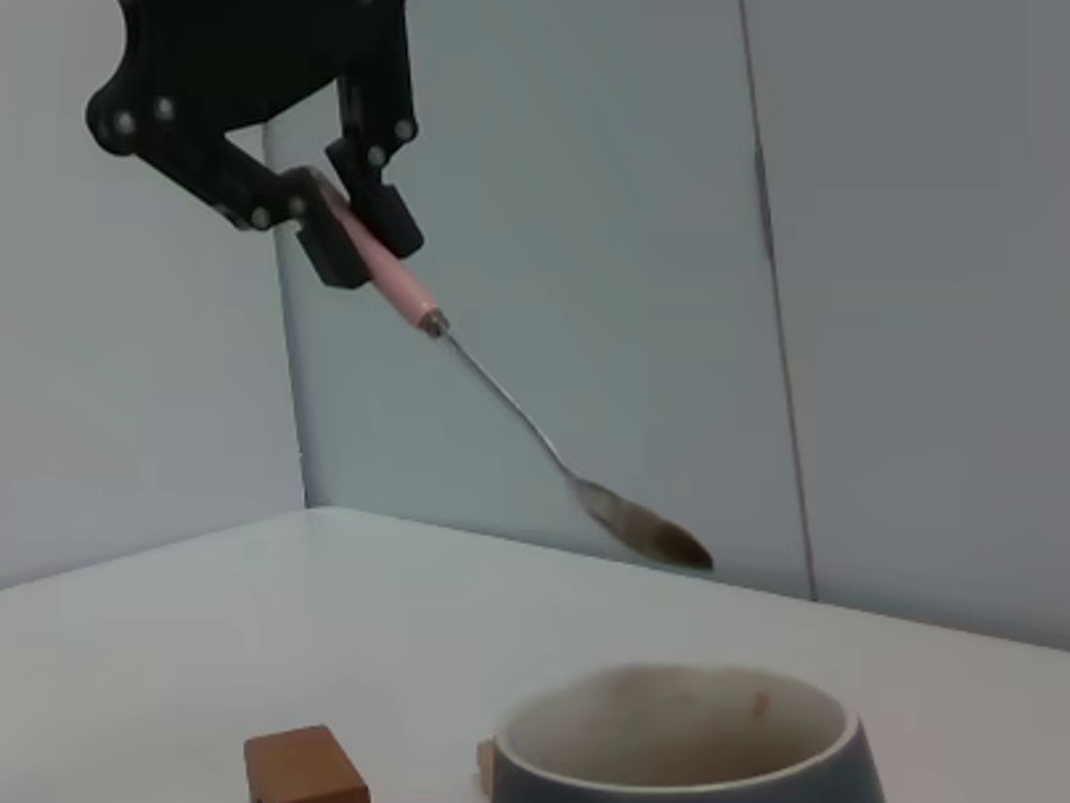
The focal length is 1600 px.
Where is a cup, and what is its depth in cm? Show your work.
Pixel: (692, 799)
Opposite edges: (486, 781), (880, 781)
Size in the image = 880 - 486 = 394 px
Physical size ≈ 8.3 cm
Distance = focal length · physical size / size in the image = 1600 · 8.3 / 394 = 33.7 cm
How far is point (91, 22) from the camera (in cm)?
95.2
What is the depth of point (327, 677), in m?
0.69
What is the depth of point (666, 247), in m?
0.77
